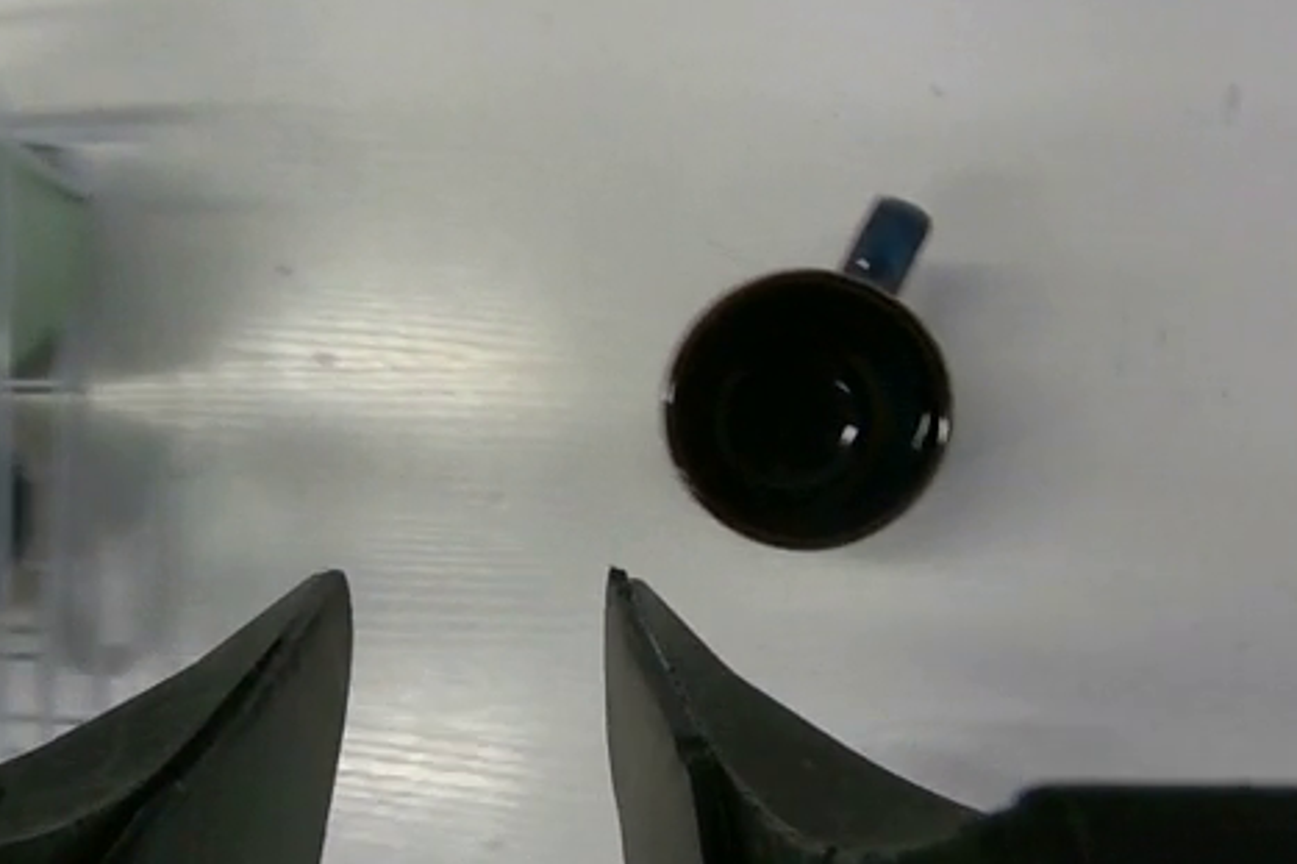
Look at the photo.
1. What gripper opening do I need for the navy mug (cm)? Return JSON.
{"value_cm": 6.3}
2. The white table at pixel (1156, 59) is how far from the navy mug at pixel (809, 404) (cm)? Return JSON.
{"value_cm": 13.9}
